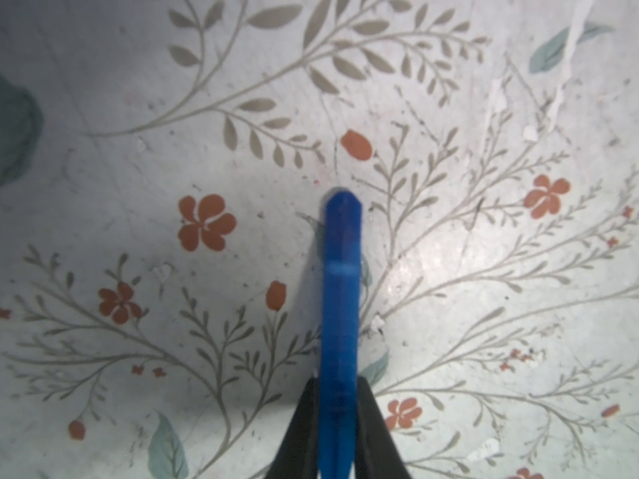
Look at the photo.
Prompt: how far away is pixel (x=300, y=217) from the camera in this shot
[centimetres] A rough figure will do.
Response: Around 8 centimetres.

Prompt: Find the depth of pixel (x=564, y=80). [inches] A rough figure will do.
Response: Around 3 inches.

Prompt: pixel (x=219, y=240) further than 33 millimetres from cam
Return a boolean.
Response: True

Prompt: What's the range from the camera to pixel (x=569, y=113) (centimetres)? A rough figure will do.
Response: Around 7 centimetres.

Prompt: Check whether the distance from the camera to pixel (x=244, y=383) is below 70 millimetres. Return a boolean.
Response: False

